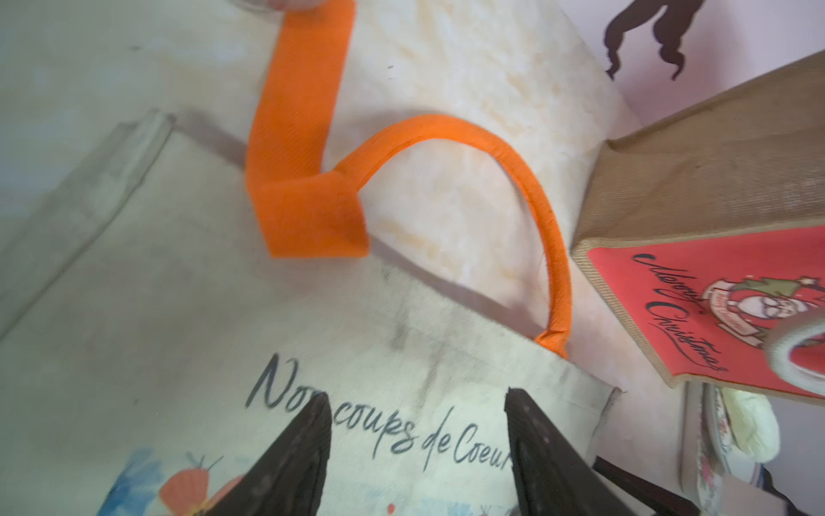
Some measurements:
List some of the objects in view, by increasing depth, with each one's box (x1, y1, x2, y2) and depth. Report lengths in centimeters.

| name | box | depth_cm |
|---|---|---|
| white tote bag | [0, 114, 614, 516] | 11.6 |
| red christmas gift bag | [573, 53, 825, 404] | 21.3 |

